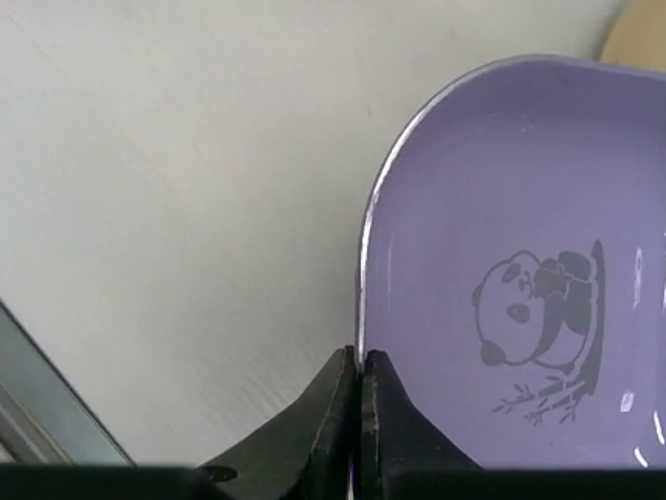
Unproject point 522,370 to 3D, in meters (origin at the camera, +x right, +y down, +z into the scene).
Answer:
(0.056, 0.036, 0.173)

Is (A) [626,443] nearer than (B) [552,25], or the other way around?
(A) [626,443]

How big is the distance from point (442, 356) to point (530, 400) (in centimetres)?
3.1

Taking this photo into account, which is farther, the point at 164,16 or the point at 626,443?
the point at 164,16

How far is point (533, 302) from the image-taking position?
17.4 centimetres

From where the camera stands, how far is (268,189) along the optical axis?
0.302m

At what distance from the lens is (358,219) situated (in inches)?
11.65

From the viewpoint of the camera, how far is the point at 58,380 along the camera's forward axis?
0.300 meters

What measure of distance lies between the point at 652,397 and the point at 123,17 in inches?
11.65

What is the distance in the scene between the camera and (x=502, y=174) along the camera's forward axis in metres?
0.171

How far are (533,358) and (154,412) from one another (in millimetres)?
193

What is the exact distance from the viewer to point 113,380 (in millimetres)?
296

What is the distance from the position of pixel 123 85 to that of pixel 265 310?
0.132 metres

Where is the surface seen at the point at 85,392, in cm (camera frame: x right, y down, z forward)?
(-11.8, 6.9, 29.7)

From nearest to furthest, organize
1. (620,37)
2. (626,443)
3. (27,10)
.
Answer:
(626,443) < (620,37) < (27,10)

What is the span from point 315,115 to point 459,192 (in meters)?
0.150

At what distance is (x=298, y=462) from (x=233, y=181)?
0.237 m

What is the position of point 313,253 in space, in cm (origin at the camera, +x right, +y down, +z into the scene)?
(-0.9, 0.2, 29.6)

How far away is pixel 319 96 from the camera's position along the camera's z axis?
30.6cm

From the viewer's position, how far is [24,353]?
304mm

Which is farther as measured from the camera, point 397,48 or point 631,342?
point 397,48

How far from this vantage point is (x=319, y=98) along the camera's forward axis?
12.03 inches

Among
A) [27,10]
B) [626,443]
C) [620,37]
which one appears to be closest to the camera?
[626,443]
